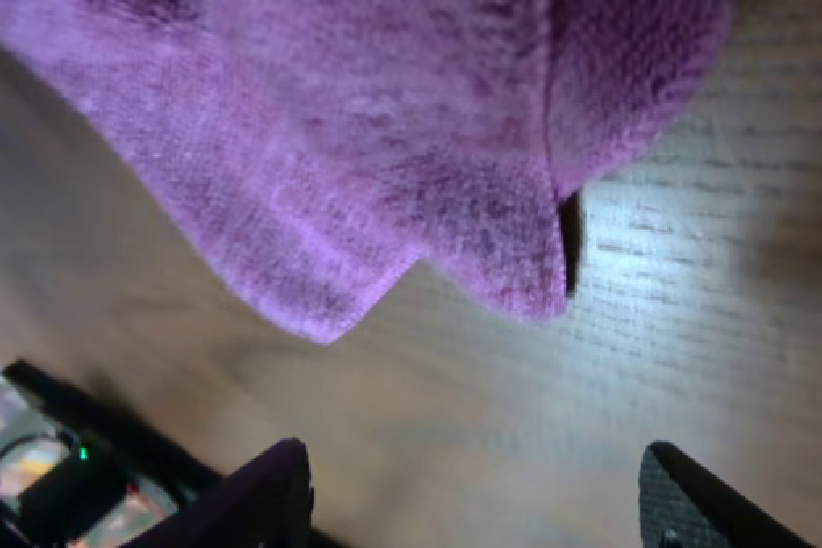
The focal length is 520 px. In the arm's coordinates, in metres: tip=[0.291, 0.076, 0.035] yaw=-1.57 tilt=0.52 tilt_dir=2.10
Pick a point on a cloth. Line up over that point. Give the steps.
Cloth: pixel (358, 136)
Going straight down, the gripper lands at: (557, 320)
Gap right in the picture ≈ -0.051 m
Gap up in the picture ≈ 0.039 m
Picture right, in the arm's axes = (cos(yaw), sin(yaw)) = (cos(-1.57), sin(-1.57)) = (0.001, -1.000)
Picture up, in the arm's axes = (-sin(yaw), cos(yaw)) = (1.000, 0.001)
Move = gap right × picture right + gap up × picture up = -0.051 × (0.001, -1.000) + 0.039 × (1.000, 0.001) = (0.039, 0.051) m
Goal = tip + move = (0.291, 0.076) + (0.039, 0.051) = (0.330, 0.127) m
Length of the move = √(0.039² + 0.051²) = 0.064 m
Lined up before the move (within 0.02 m)? 0.064 ≥ 0.02, so no
